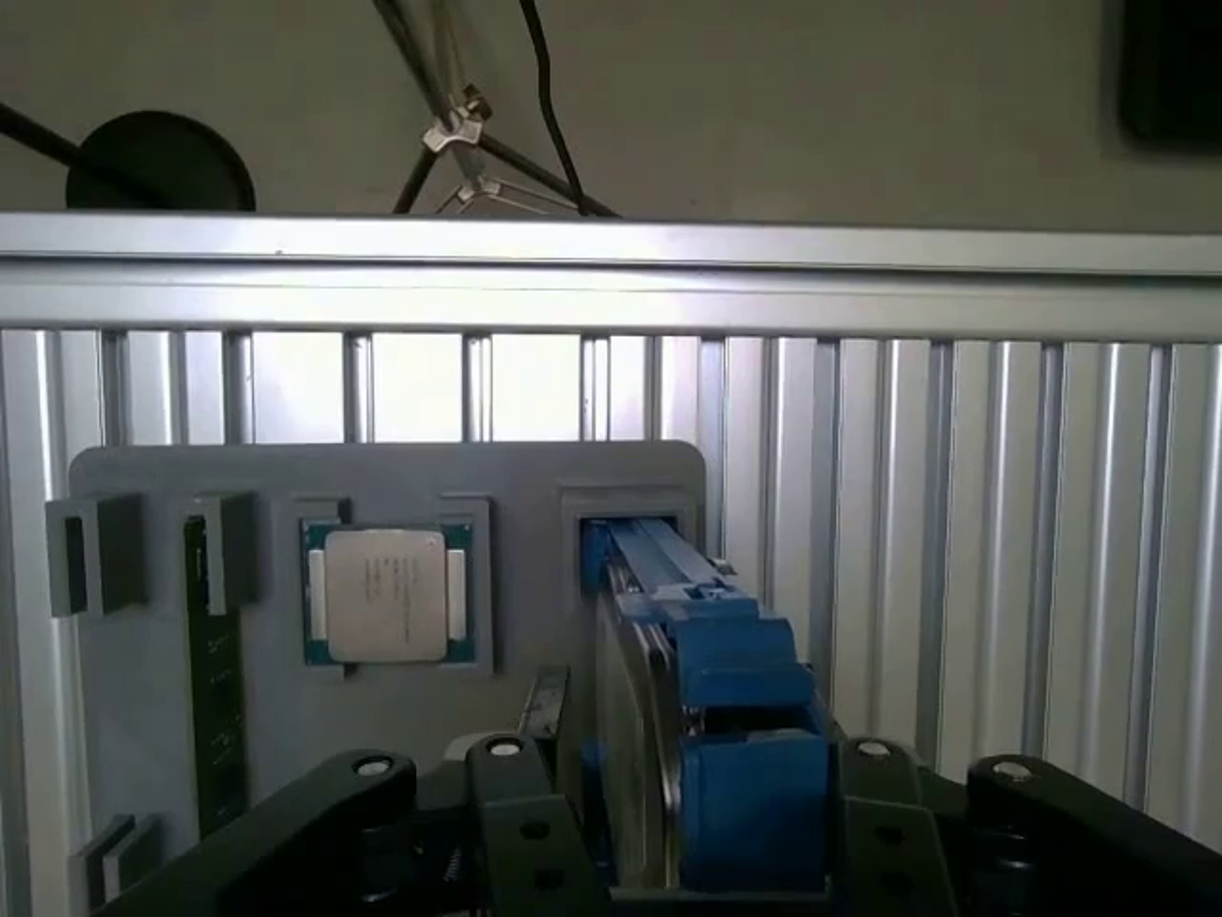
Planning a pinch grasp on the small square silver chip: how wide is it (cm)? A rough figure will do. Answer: 4
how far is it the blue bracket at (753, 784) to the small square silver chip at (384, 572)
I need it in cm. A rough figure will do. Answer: 16
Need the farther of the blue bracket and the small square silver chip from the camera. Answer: small square silver chip
